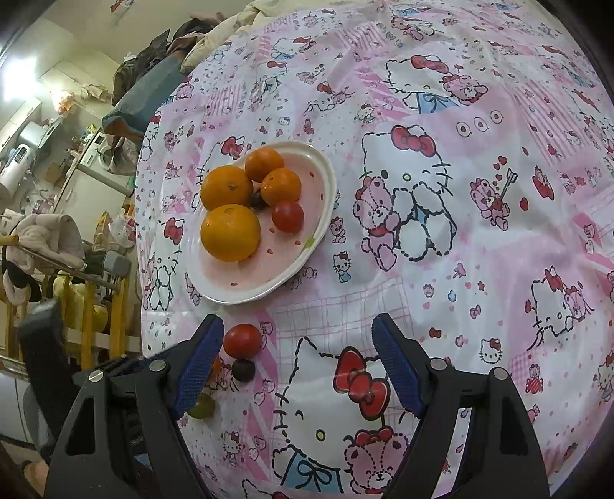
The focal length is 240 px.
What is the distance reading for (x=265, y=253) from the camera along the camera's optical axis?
241mm

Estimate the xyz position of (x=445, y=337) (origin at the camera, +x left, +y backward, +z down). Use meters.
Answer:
(-0.095, -0.125, 0.053)

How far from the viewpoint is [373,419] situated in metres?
0.12

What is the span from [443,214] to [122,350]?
1.59 metres

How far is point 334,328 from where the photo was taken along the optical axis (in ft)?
0.57

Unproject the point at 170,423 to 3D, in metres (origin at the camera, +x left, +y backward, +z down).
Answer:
(0.035, -0.045, 0.046)

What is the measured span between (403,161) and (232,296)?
196 mm

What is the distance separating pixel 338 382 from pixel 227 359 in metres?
0.12

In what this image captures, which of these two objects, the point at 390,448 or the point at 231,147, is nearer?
the point at 390,448

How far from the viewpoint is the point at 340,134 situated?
237 millimetres

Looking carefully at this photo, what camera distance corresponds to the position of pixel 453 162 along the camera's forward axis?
162 mm

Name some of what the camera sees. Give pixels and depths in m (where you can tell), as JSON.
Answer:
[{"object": "dark fruit", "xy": [243, 370], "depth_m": 0.194}, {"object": "red tomato", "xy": [242, 340], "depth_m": 0.195}, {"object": "yellow rack", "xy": [88, 306]}]

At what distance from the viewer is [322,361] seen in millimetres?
171

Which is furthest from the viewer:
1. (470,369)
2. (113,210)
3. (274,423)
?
(113,210)

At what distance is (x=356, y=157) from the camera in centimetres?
21.3

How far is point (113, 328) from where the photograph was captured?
3.606 feet

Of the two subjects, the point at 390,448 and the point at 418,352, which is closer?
the point at 418,352

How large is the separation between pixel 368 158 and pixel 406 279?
0.12 m
